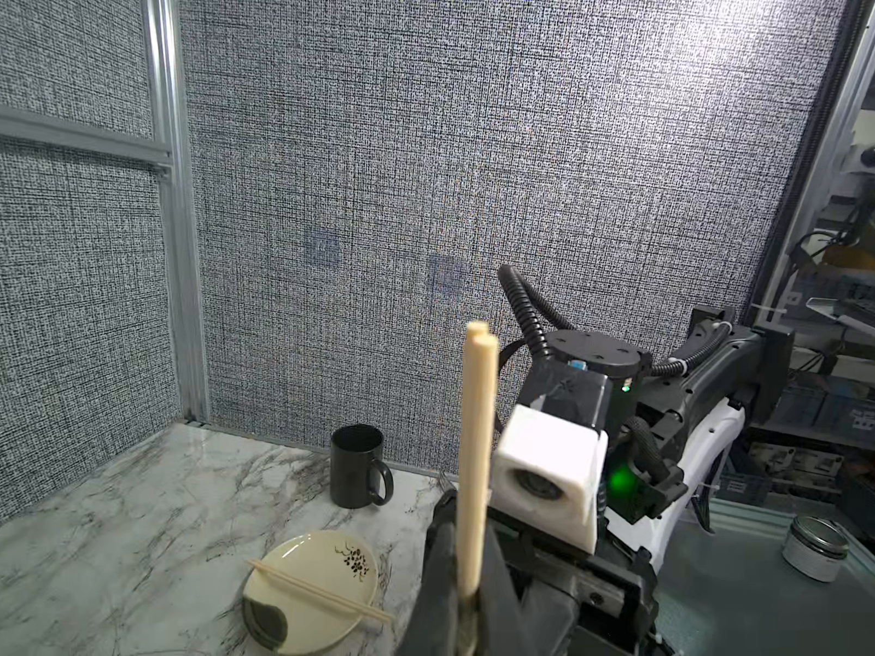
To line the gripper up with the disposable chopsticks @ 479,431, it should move 0.4 centimeters to the right and 4.4 centimeters up.
